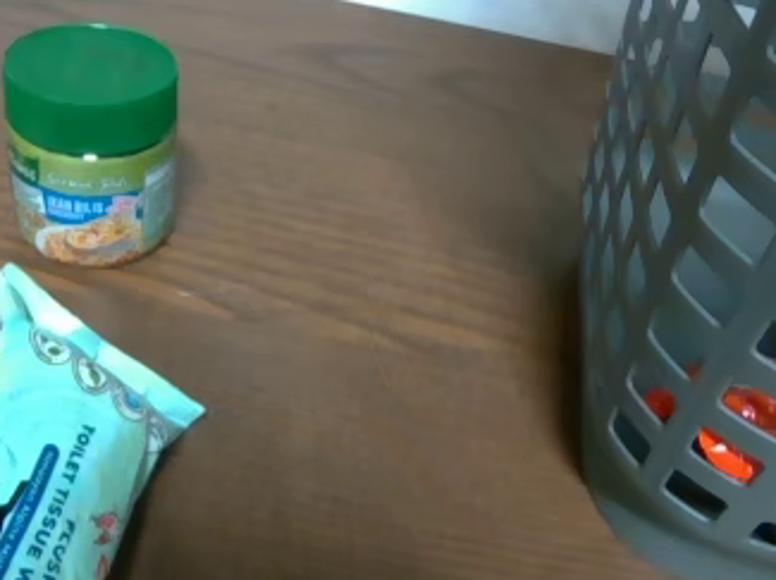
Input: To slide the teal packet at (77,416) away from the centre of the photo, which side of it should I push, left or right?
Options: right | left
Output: right
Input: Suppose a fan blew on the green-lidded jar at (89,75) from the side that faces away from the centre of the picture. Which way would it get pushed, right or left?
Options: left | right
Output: right
